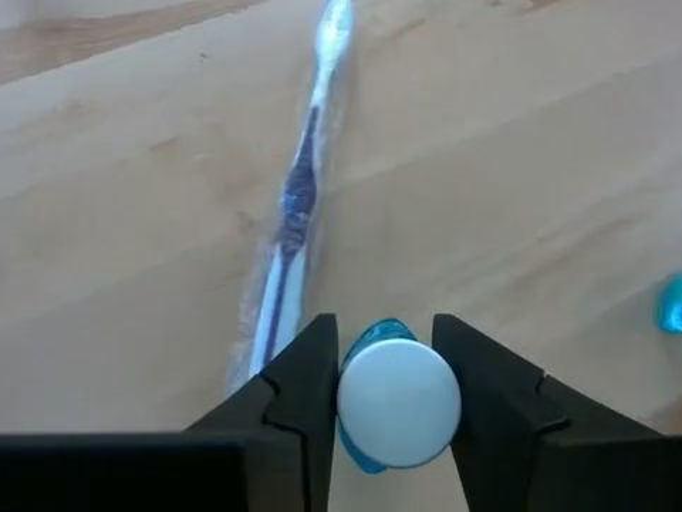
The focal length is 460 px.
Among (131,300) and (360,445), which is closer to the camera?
(360,445)

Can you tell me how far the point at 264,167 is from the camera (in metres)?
0.183

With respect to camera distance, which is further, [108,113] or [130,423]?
[108,113]

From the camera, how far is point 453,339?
0.088m

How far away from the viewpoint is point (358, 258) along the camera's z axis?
181 millimetres

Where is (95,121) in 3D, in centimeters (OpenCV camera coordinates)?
(-9.6, -5.2, 17.9)

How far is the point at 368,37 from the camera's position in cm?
20.1

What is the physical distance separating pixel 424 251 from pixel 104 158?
13.0 centimetres

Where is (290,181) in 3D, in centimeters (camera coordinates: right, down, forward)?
(-2.0, -2.9, 17.9)

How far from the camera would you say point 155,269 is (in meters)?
0.171

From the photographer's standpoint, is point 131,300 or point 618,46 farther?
point 618,46

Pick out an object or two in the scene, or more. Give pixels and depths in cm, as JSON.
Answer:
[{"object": "white cap", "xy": [399, 406], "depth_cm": 8.2}]

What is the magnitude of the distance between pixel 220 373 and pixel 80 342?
0.167 ft

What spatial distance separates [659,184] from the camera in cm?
20.6

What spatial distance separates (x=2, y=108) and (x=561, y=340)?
238 millimetres

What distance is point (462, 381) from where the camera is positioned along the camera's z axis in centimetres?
8.1

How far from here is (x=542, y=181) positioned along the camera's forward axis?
0.652 feet

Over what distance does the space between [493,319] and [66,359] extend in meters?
0.160
